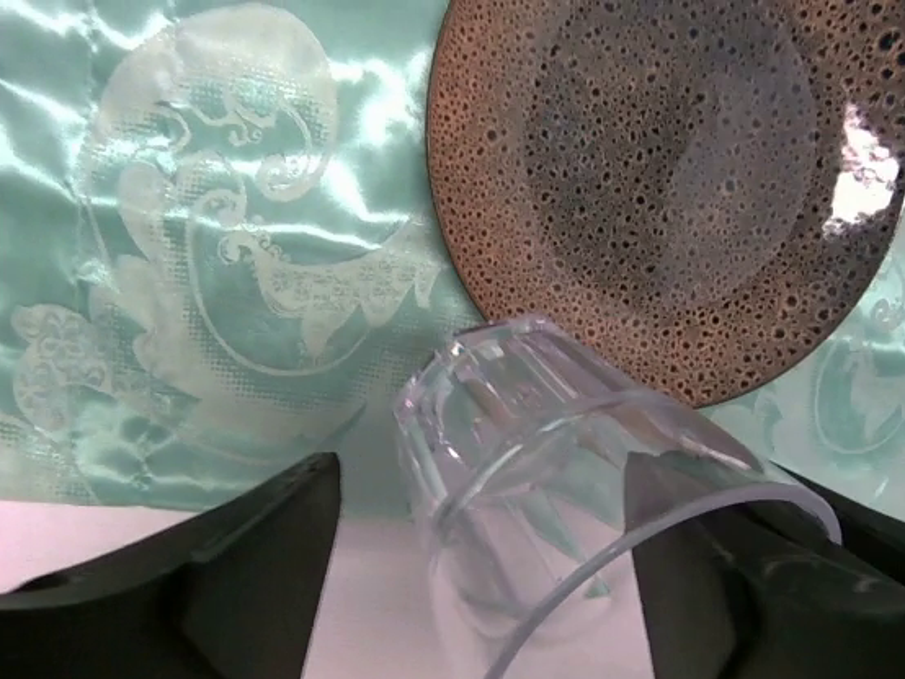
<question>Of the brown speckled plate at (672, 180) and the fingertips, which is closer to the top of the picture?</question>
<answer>The brown speckled plate at (672, 180) is closer to the top edge than the fingertips.</answer>
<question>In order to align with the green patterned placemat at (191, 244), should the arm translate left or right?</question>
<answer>Looks like left.</answer>
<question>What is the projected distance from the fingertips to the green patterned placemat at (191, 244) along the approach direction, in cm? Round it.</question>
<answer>Estimated 13cm.</answer>
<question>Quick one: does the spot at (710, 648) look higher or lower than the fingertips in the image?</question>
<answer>In the image, the spot at (710, 648) appears lower than the fingertips.</answer>
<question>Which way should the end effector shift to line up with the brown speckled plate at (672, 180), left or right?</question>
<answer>I'd say right.</answer>
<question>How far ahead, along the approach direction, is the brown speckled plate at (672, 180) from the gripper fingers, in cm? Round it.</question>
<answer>I'd say 19cm.</answer>
